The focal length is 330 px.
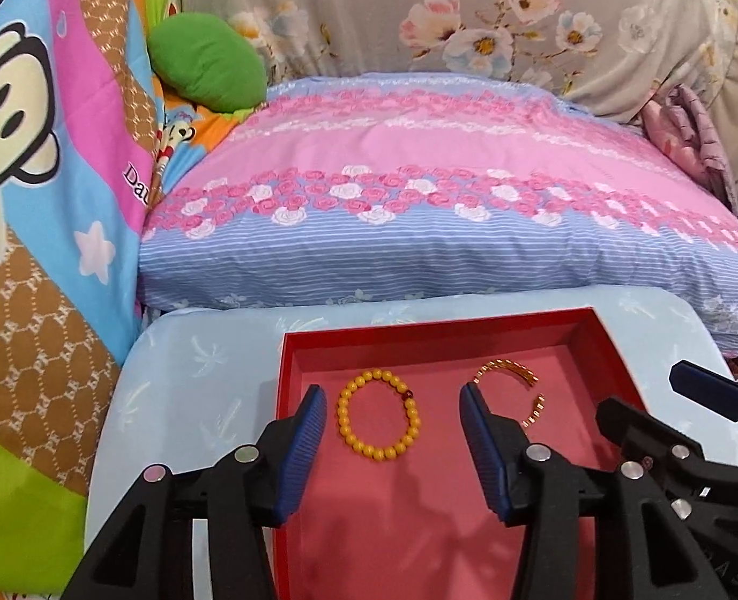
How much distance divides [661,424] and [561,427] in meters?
0.140

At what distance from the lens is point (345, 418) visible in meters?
0.215

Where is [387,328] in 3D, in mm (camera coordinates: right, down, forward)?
(12, 19, 216)

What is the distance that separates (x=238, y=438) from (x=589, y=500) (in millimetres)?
221

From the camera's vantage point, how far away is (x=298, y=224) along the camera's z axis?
0.319m

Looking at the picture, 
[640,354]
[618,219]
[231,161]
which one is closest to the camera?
[640,354]

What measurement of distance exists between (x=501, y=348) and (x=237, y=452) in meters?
0.216

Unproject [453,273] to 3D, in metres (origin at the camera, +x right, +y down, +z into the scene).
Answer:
(0.085, -0.027, 0.325)

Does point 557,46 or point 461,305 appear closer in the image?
point 461,305

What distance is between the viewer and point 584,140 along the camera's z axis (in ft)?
1.895

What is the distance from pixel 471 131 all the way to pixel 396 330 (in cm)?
47.9

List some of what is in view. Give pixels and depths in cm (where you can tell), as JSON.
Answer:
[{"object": "light blue table", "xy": [203, 363], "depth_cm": 25.6}, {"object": "red tray", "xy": [445, 339], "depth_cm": 22.8}, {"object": "yellow bead bracelet", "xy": [379, 415]}, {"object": "open gold bangle", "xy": [514, 385]}, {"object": "green cushion", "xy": [203, 63], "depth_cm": 48.5}]

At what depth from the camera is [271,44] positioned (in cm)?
69.7

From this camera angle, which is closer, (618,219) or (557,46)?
(618,219)

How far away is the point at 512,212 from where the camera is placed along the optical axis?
0.335 meters

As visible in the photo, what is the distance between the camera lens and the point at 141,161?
1.085 feet

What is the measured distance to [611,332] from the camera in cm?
25.4

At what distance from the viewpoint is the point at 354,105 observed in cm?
63.4
